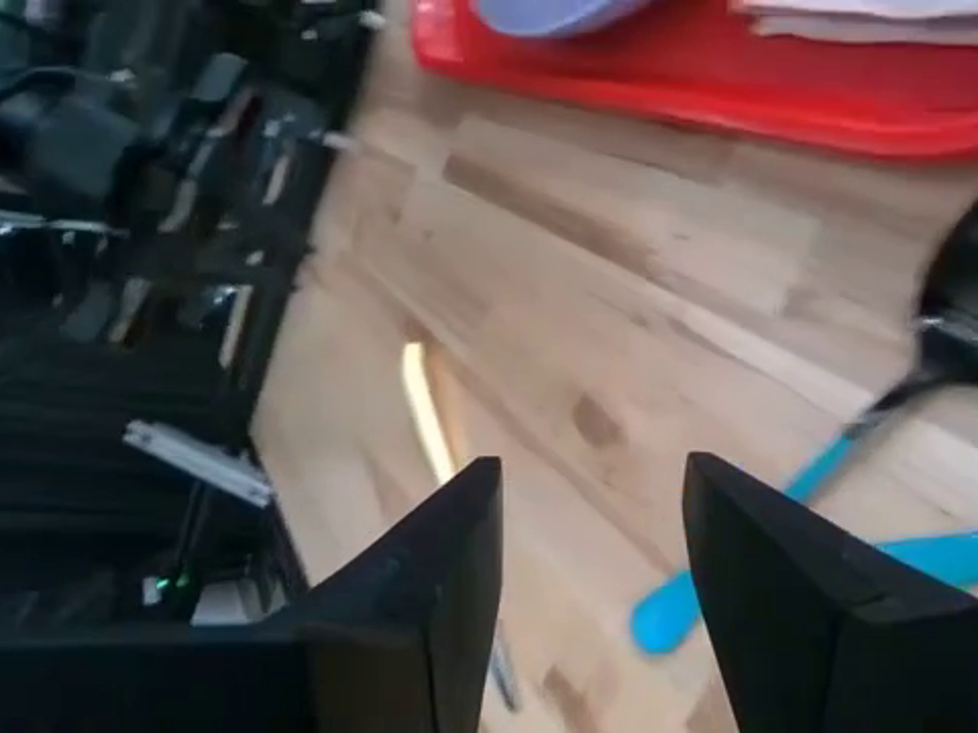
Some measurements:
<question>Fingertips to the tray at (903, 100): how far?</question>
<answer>approximately 17.4cm</answer>
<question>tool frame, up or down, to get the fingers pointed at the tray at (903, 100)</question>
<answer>up</answer>
